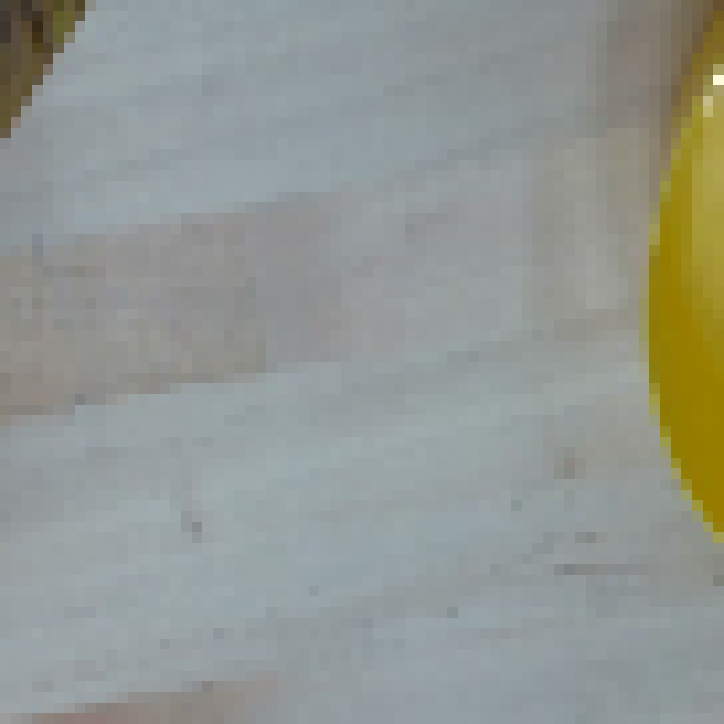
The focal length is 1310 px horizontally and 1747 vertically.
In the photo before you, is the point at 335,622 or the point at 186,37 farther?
the point at 335,622

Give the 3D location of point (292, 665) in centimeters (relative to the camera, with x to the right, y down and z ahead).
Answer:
(-2.0, 6.6, 38.1)

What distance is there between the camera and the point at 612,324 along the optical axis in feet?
1.124

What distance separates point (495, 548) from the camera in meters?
0.366

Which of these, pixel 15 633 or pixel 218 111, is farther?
pixel 15 633

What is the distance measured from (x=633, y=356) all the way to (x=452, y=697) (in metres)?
0.096

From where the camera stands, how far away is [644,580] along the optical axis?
0.369m

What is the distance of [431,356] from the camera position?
0.347 metres

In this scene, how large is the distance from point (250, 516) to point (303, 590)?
0.076 feet

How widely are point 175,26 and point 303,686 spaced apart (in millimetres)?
147

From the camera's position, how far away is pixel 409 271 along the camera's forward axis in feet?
1.113

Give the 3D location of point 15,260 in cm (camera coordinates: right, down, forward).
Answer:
(-8.6, -1.9, 34.0)

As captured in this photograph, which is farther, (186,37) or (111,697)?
(111,697)

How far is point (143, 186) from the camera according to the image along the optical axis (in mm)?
333

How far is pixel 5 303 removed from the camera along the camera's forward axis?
34.4 centimetres

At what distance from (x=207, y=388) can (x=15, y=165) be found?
0.204ft

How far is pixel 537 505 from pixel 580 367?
3.4 cm

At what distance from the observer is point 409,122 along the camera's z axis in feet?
1.070

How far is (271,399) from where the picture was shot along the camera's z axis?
1.155ft

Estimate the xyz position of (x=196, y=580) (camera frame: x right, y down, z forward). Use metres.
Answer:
(-0.046, 0.046, 0.372)

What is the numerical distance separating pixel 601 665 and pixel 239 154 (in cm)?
15.3
